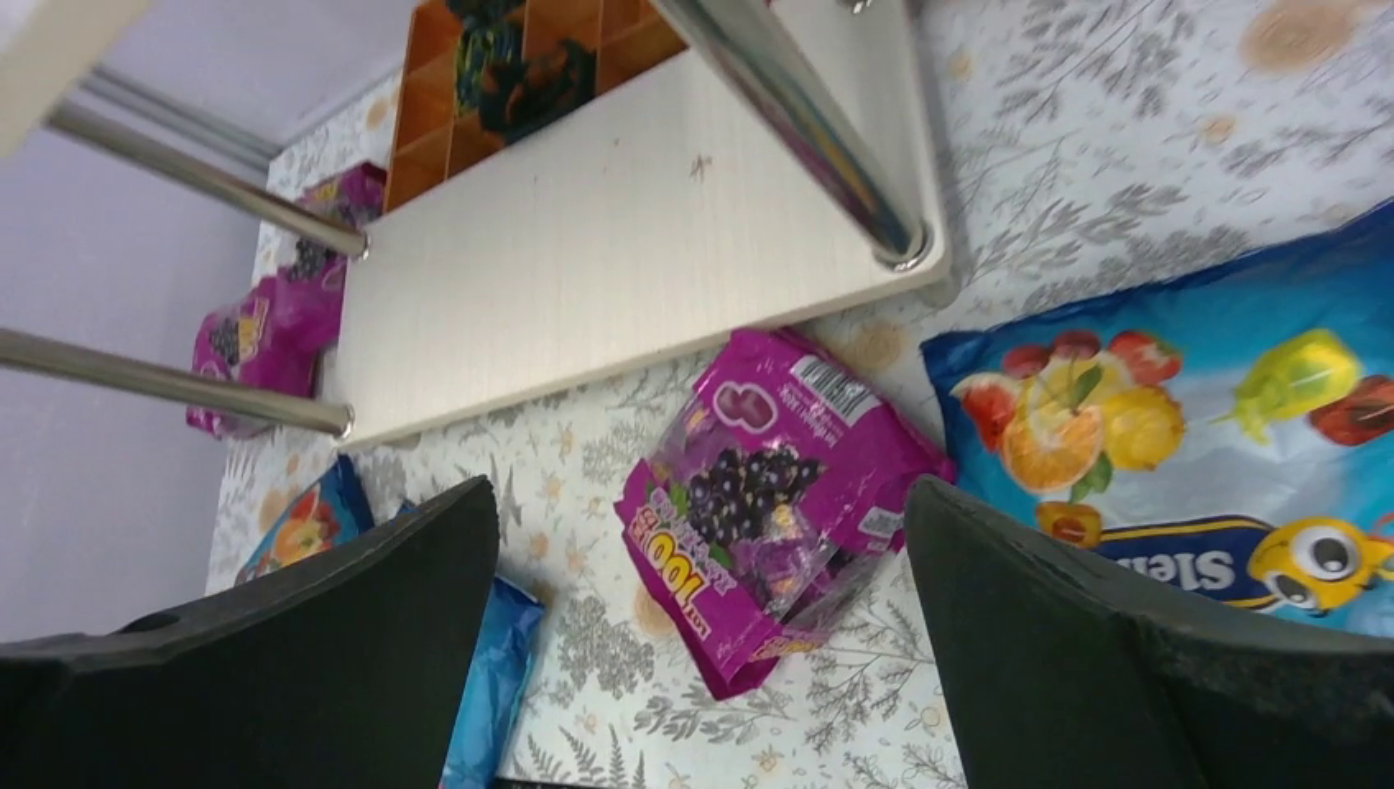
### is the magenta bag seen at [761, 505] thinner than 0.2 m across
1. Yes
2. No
1. Yes

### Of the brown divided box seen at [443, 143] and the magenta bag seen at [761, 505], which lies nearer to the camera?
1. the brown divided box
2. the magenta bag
2. the magenta bag

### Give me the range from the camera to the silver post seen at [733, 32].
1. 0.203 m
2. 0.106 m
1. 0.203 m

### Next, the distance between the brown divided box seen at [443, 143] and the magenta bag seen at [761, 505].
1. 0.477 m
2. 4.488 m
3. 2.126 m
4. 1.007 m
1. 0.477 m

